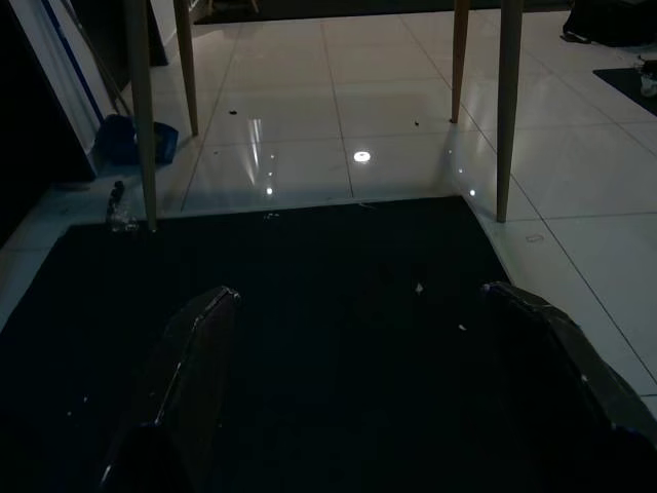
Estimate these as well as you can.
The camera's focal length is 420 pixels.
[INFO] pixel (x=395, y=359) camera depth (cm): 92.2
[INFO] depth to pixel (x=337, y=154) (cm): 154.8
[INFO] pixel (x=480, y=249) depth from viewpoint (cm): 115.8
